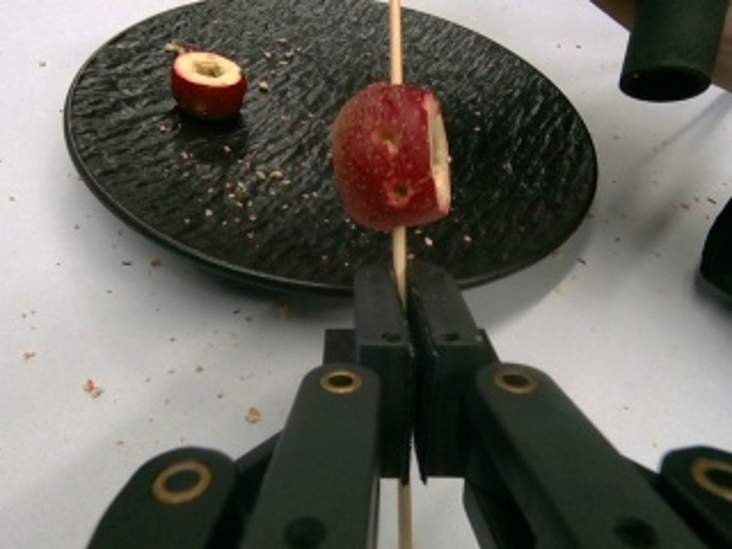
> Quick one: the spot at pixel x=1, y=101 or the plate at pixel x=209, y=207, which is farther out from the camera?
The spot at pixel x=1, y=101 is more distant.
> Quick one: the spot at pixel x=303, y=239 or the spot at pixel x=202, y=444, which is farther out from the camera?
The spot at pixel x=303, y=239 is more distant.
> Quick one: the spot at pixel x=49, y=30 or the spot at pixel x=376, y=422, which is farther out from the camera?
The spot at pixel x=49, y=30 is more distant.
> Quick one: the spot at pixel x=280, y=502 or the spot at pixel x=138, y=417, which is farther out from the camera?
The spot at pixel x=138, y=417 is more distant.
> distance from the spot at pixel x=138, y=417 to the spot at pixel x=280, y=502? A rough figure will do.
Somewhere around 9 cm.
